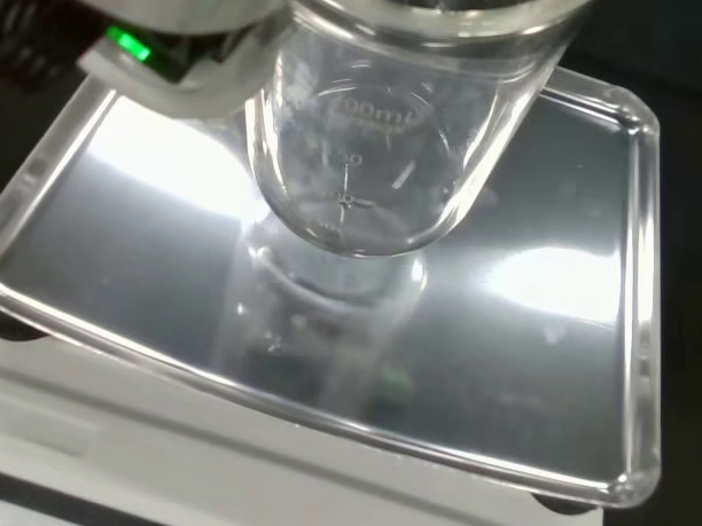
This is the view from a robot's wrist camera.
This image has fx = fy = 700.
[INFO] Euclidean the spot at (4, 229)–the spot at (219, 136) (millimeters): 68
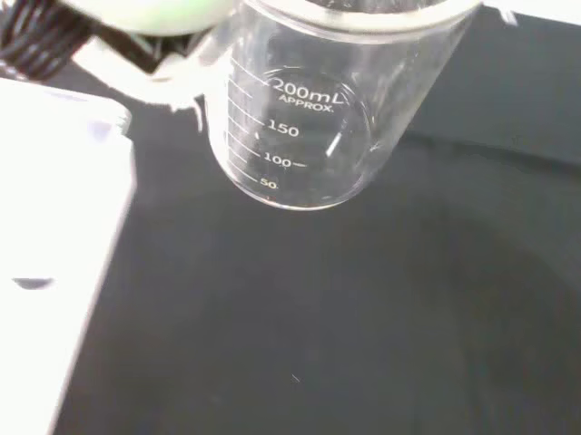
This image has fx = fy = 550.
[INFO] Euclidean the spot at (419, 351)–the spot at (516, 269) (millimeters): 134
